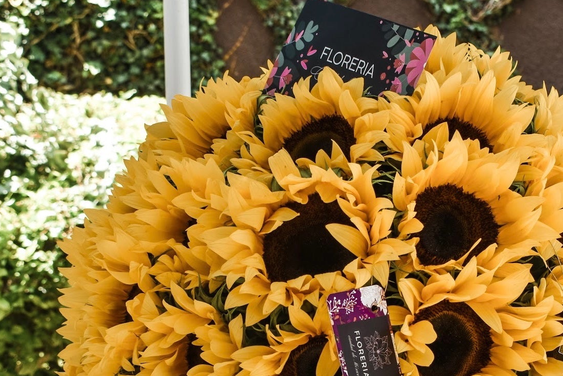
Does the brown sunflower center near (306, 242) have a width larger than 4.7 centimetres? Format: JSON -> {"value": true}
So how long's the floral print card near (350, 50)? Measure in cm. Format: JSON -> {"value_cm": 13.1}
